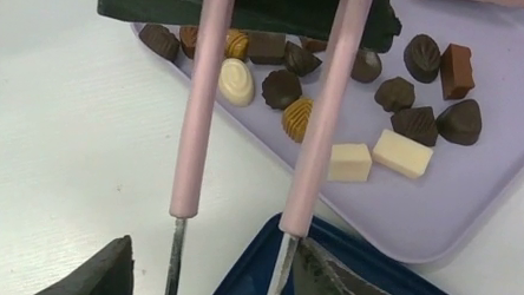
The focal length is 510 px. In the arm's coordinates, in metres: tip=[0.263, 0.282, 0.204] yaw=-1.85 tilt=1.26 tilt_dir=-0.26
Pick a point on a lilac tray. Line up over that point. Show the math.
Lilac tray: at (408, 215)
Spot straight below the gripper: (211, 247)
Offset right in the picture ≈ 0.119 m
Offset up in the picture ≈ 0.071 m
Picture right, in the arm's axes = (cos(yaw), sin(yaw)) = (cos(-1.85), sin(-1.85)) = (-0.276, -0.961)
Picture up, in the arm's axes = (-sin(yaw), cos(yaw)) = (0.961, -0.276)
Move = offset right × picture right + offset up × picture up = 0.119 × (-0.276, -0.961) + 0.071 × (0.961, -0.276) = (0.035, -0.134) m
Target = tip + move = (0.263, 0.282) + (0.035, -0.134) = (0.298, 0.148) m
Length of the move = √(0.035² + (-0.134)²) = 0.138 m
Lined up before moving (within 0.02 m)? 0.138 ≥ 0.02, so no
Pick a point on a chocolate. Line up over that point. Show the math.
Chocolate: at (423, 58)
Spot straight below the gripper: (211, 247)
Offset right in the picture ≈ 0.141 m
Offset up in the picture ≈ 0.185 m
Picture right, in the arm's axes = (cos(yaw), sin(yaw)) = (cos(-1.85), sin(-1.85)) = (-0.276, -0.961)
Picture up, in the arm's axes = (-sin(yaw), cos(yaw)) = (0.961, -0.276)
Move = offset right × picture right + offset up × picture up = 0.141 × (-0.276, -0.961) + 0.185 × (0.961, -0.276) = (0.139, -0.187) m
Target = tip + move = (0.263, 0.282) + (0.139, -0.187) = (0.402, 0.095) m
Length of the move = √(0.139² + (-0.187)²) = 0.233 m
Lined up before moving (within 0.02 m)? 0.233 ≥ 0.02, so no
